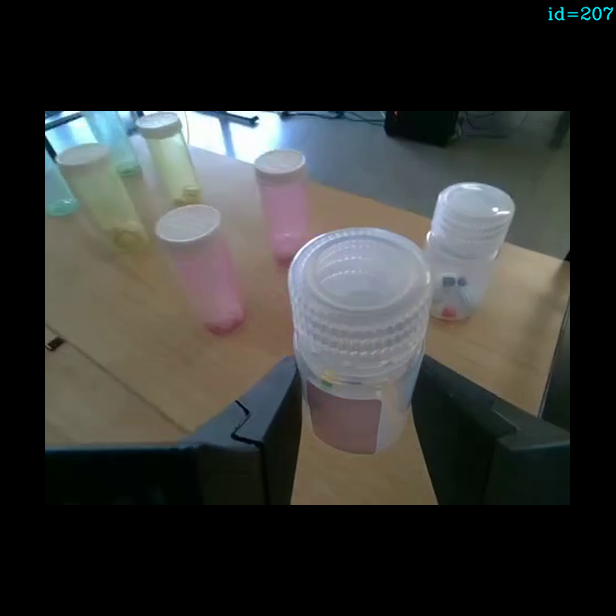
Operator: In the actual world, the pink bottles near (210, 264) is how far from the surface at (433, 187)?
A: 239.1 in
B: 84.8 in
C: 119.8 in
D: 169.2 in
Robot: B
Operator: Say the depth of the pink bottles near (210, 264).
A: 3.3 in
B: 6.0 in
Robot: B
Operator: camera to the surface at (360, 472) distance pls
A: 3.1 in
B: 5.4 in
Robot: B
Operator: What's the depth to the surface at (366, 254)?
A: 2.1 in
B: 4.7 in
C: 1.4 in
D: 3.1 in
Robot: D
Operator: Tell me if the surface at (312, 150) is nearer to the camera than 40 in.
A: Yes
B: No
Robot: B
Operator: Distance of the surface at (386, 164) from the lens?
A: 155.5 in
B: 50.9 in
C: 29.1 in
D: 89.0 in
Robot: D
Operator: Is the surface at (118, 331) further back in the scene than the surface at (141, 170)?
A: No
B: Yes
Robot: A
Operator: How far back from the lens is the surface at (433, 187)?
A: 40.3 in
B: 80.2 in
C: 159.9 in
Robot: B
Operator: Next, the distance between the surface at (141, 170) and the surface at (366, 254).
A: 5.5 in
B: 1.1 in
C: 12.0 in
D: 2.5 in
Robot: C
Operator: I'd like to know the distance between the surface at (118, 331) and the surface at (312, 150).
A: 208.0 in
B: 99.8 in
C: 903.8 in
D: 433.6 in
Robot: B
